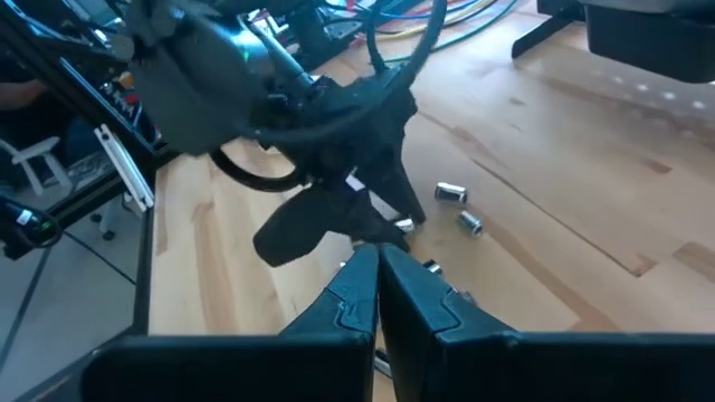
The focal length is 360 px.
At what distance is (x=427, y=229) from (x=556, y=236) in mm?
100

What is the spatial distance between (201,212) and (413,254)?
308mm

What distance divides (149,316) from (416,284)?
39.9cm

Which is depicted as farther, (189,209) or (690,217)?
(189,209)

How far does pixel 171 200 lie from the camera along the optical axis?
539 mm

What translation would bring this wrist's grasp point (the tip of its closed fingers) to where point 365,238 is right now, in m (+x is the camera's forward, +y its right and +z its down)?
(0.180, -0.002, 0.014)

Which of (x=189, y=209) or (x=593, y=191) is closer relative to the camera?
(x=593, y=191)

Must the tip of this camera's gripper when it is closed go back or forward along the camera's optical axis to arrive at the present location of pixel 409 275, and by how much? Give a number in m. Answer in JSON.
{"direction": "back", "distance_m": 0.027}

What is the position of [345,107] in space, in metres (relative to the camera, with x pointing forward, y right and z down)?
(0.244, -0.006, -0.060)

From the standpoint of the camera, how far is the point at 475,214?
30.8 cm

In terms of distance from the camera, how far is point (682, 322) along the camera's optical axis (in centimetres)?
20.3

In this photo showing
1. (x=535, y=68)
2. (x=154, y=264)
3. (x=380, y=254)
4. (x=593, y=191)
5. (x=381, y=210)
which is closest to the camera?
(x=380, y=254)

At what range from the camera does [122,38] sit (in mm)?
187

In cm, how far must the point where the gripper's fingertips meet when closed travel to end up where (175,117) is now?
15.0

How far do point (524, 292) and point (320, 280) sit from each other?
0.167m

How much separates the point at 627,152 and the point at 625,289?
123 mm

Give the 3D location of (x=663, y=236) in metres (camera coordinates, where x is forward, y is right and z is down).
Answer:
(0.237, 0.203, 0.026)

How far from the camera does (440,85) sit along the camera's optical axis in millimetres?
457

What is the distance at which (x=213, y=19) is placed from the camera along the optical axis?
189mm

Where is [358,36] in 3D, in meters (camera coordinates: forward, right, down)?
(0.654, 0.005, -0.290)

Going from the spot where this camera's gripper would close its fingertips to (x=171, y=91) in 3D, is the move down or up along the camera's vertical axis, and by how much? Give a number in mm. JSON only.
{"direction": "up", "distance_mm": 74}

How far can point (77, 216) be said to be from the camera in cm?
63.6

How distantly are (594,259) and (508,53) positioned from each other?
300 millimetres

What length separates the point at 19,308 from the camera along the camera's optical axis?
2.184 m

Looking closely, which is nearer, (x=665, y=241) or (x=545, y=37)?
(x=665, y=241)

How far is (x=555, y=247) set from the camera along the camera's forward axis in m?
0.261

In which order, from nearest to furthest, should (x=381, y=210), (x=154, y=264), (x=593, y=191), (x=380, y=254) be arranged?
(x=380, y=254), (x=593, y=191), (x=381, y=210), (x=154, y=264)
